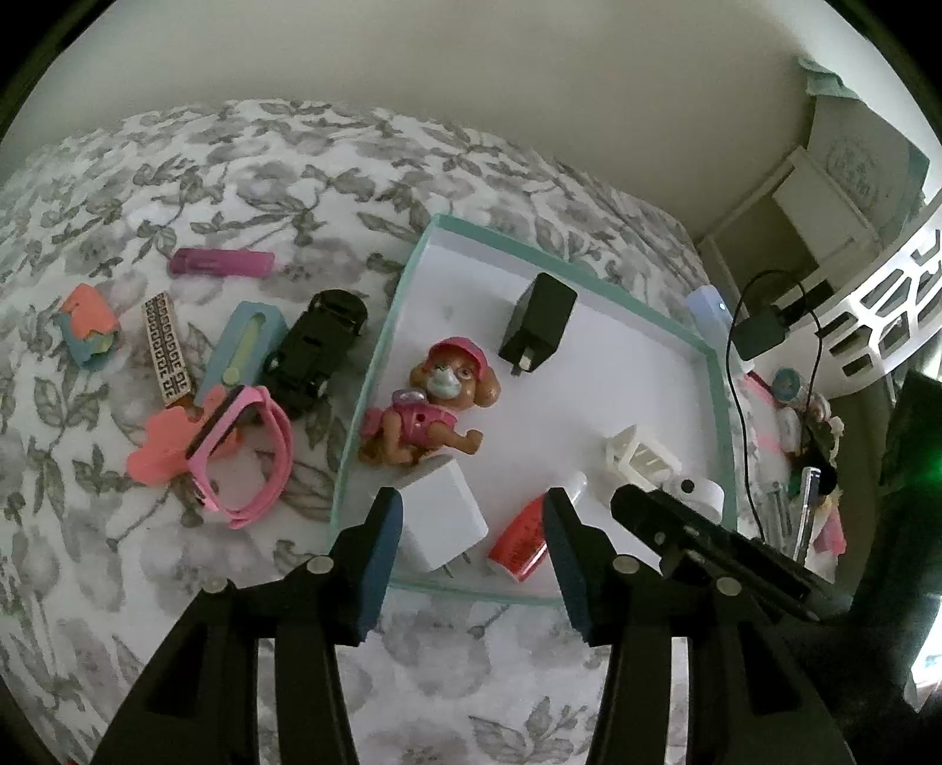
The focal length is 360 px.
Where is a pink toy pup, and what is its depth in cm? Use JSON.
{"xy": [433, 401], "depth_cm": 18.0}
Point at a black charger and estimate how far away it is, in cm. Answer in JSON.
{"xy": [537, 323], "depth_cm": 20.6}
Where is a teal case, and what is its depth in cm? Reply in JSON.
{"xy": [242, 348], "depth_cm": 16.7}
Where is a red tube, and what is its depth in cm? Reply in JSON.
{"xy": [530, 533], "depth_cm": 17.8}
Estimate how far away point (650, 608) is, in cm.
6.1
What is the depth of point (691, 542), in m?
0.10
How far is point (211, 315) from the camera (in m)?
0.18
